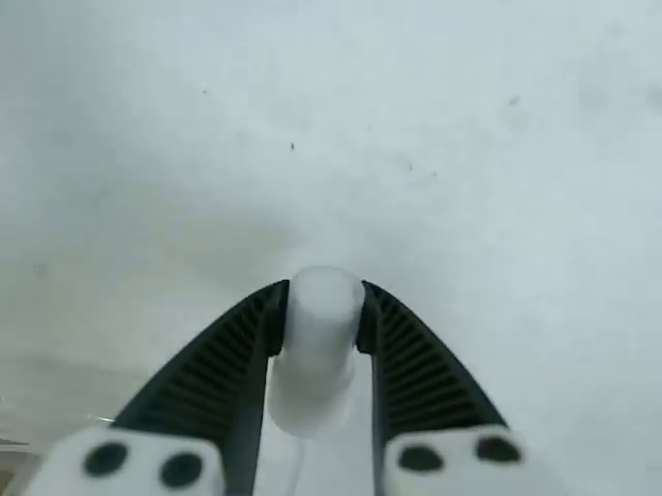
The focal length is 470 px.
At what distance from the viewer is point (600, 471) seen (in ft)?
0.751

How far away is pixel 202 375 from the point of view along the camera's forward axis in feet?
0.313

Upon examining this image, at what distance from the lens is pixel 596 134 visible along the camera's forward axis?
0.458 feet

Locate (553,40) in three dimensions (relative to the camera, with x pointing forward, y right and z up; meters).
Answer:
(0.126, 0.057, 0.056)

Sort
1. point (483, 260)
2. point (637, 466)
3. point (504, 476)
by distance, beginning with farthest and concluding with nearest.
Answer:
point (637, 466) → point (483, 260) → point (504, 476)

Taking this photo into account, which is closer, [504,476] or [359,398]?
[504,476]

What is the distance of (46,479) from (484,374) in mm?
164

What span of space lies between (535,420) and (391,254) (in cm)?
11.1

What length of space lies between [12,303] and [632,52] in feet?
0.741

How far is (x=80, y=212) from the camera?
6.21 inches

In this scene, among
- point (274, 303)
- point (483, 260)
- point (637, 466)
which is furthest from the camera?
point (637, 466)

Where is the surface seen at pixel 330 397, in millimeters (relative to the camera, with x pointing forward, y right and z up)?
(142, -4, -45)

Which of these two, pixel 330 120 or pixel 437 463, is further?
pixel 330 120

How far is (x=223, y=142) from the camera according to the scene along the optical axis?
14.3 cm

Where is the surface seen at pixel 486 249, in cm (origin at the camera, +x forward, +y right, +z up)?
(16.2, 5.0, 0.0)

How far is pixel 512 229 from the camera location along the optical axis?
0.158 m

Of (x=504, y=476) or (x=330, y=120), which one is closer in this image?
(x=504, y=476)

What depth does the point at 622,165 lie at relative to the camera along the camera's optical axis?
145mm

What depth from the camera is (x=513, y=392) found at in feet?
0.657

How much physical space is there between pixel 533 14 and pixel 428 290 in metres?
0.093

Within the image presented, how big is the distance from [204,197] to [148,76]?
0.129 feet

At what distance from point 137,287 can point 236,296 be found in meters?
0.037

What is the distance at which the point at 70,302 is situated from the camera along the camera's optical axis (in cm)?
17.9
